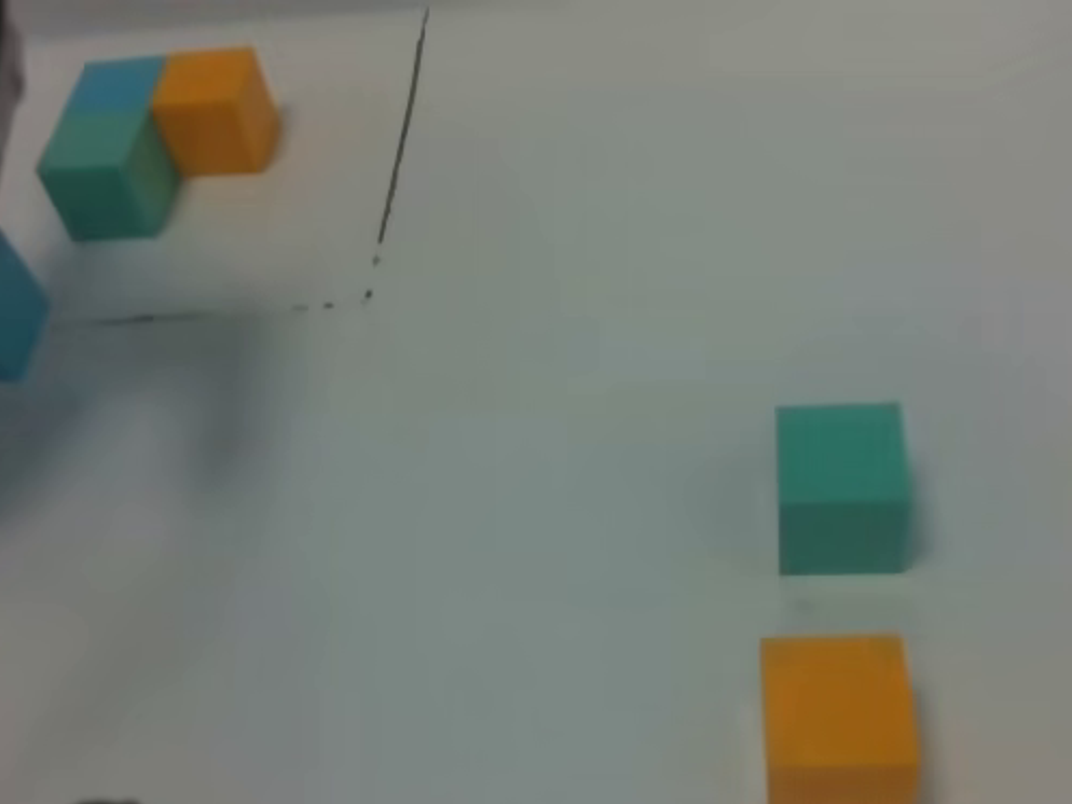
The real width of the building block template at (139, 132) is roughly 2 in.
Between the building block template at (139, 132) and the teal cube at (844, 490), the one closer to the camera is the teal cube.
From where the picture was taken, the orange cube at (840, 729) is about 14 in away.
